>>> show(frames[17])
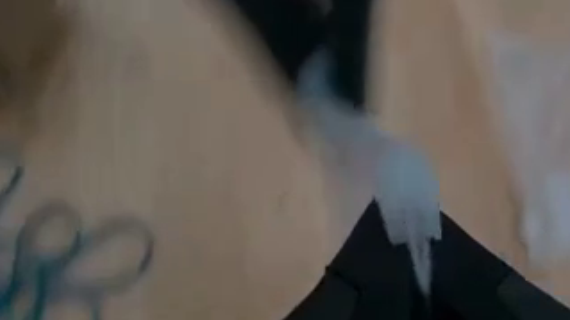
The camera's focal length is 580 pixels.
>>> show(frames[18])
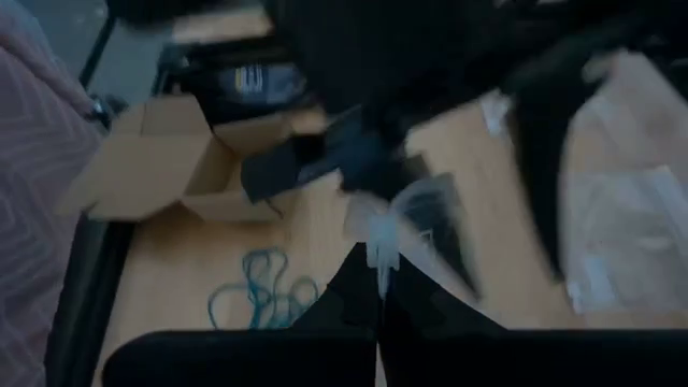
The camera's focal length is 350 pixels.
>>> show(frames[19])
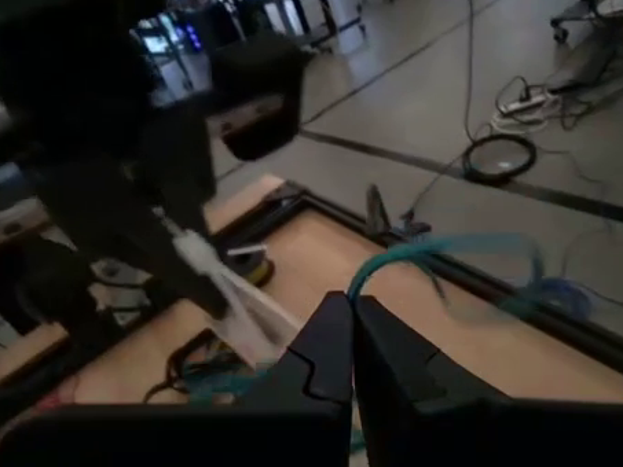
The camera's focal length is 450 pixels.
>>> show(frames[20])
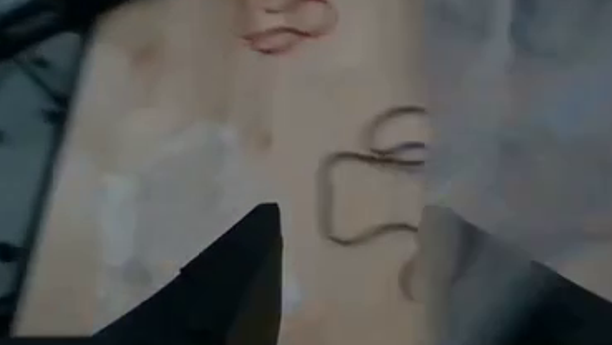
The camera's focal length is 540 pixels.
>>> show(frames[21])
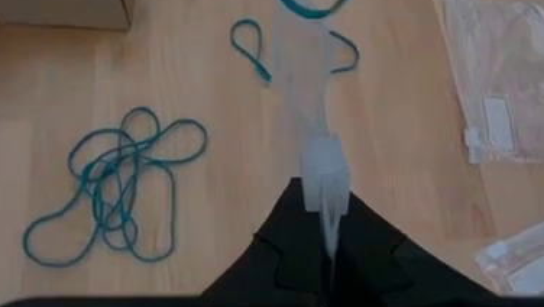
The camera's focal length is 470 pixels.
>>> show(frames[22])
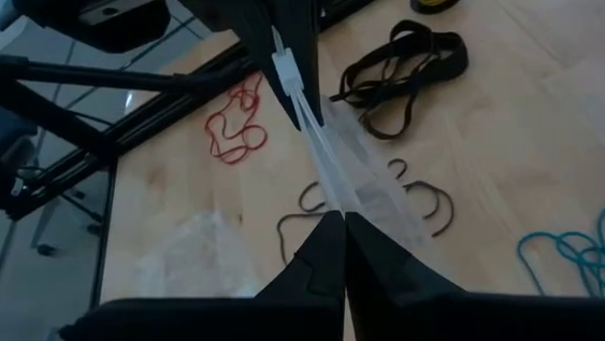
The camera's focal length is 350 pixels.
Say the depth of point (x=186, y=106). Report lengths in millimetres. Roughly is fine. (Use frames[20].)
470 millimeters
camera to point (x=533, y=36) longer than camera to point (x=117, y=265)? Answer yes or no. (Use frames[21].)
yes
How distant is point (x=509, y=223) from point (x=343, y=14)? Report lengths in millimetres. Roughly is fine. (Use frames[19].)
3539 millimeters
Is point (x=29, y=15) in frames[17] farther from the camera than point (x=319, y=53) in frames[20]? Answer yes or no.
no
